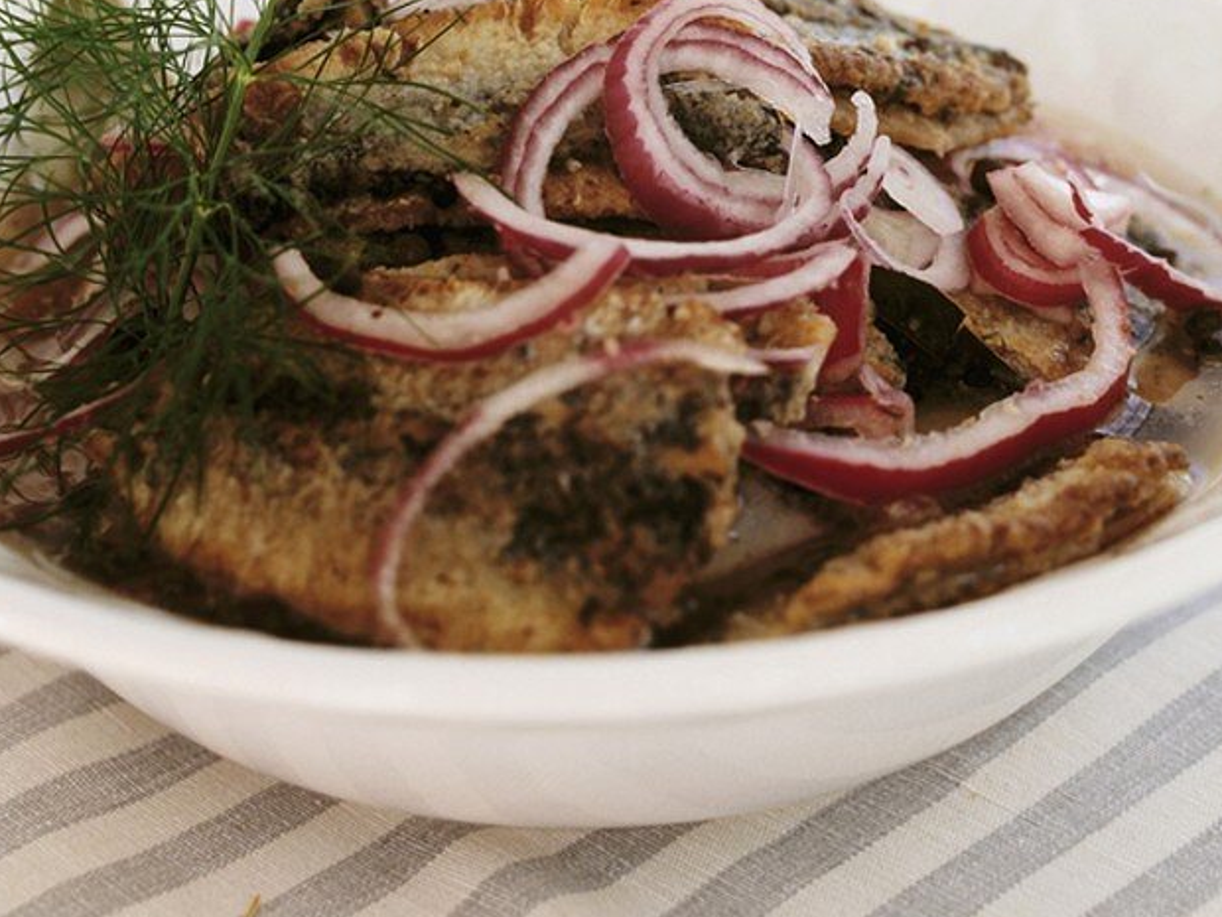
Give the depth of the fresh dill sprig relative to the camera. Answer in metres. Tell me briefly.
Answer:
Roughly 0.488 metres.
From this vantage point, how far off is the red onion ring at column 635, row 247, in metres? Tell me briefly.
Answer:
The camera is 0.459 metres from the red onion ring at column 635, row 247.
